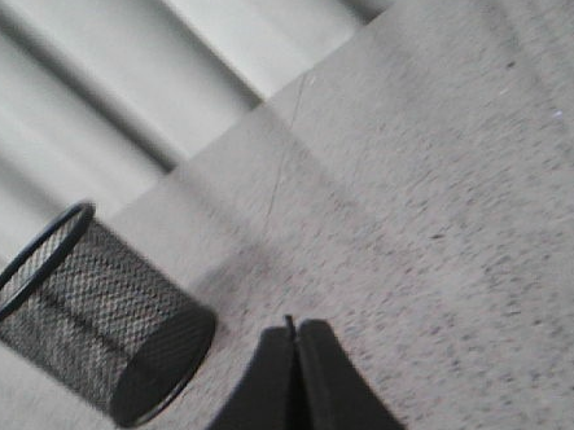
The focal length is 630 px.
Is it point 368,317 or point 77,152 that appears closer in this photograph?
point 368,317

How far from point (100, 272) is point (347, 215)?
0.13m

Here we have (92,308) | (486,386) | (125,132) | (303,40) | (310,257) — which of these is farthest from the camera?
(125,132)

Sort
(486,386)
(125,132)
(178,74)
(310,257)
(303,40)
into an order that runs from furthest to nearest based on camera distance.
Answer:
1. (125,132)
2. (178,74)
3. (303,40)
4. (310,257)
5. (486,386)

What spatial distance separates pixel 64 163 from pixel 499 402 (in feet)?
2.08

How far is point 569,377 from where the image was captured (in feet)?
0.59

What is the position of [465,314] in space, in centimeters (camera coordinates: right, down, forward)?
(6.4, 3.5, 22.7)

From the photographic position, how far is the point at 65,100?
0.70 meters

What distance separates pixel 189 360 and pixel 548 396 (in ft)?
0.67

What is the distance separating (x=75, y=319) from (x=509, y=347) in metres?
0.20

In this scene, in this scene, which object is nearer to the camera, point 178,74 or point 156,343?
point 156,343

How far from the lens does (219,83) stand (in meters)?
0.67

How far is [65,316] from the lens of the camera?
0.31 meters

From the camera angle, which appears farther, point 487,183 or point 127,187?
point 127,187

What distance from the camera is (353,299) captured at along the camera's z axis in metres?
0.28

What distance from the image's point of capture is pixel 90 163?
0.72m

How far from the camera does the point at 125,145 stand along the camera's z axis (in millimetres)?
726

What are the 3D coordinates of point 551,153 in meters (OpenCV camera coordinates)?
(0.107, -0.025, 0.256)

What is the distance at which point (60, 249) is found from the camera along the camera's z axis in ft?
0.99

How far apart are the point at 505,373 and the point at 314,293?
0.13 meters

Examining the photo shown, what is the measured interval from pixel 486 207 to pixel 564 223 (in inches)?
1.64

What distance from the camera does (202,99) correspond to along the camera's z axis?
26.70 inches

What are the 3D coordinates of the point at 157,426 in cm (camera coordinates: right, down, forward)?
(-6.5, 10.7, 32.7)
